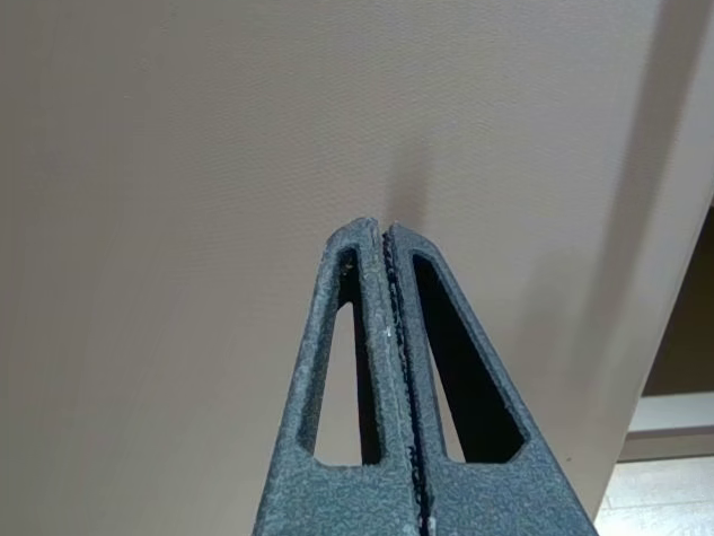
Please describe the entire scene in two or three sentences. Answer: Two tapered, blue-grey gripper fingers with elongated openings point towards a broad, plain beige surface, their tips close together. Soft shadows fall across the surface, including a long band towards the right. Beyond its right edge, a dark brown area and a pale, whitish area are partly visible.
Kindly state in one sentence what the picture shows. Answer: The picture shows a closed two-fingered gripper in front of a large, plain beige surface.
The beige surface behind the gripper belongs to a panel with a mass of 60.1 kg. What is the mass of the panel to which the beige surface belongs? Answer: The panel has a mass of 60.1 kg.
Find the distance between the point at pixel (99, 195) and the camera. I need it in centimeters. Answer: ~47.6 cm
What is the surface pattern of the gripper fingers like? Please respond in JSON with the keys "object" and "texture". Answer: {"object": "gripper fingers", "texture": "speckled and grainy"}
